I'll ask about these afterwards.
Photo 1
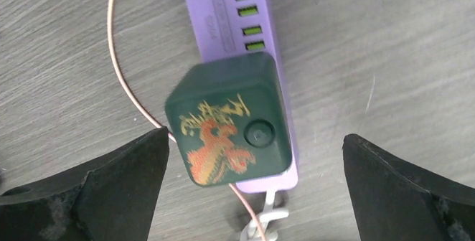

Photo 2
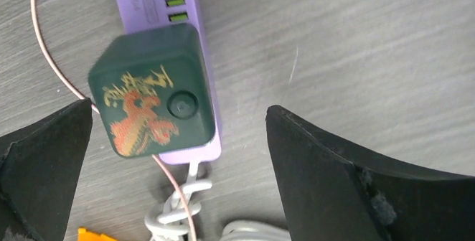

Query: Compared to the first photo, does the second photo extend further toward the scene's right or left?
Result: right
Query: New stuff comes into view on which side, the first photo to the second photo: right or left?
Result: right
